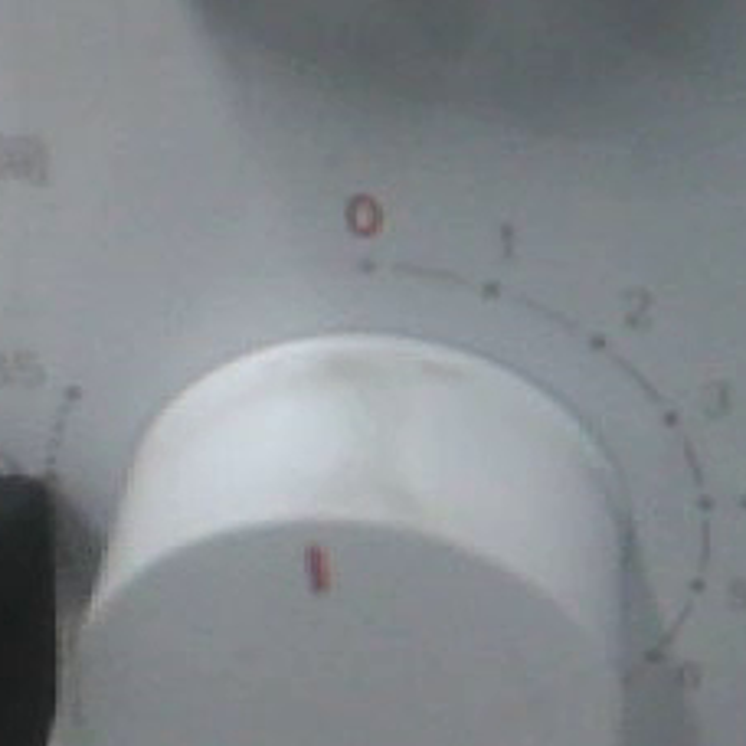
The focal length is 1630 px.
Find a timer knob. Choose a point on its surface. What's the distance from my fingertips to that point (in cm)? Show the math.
Where the fingertips would meet: pixel (531, 599), depth ≈ 12.0 cm
Timer knob: pixel (348, 659), depth ≈ 10.5 cm
Ahead = object depth − fingertip depth = 10.5 − 12.0 = -1.5 cm
Right of the fingertips ≈ -1.2 cm
Down from the fingertips ≈ 0.0 cm
Straight-line distance = √(ahead² + right² + down²) = √((-1.5)² + (-1.2)² + 0.0²) = 1.9 cm
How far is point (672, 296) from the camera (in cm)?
10.8
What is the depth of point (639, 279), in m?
0.108
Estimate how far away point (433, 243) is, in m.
0.107
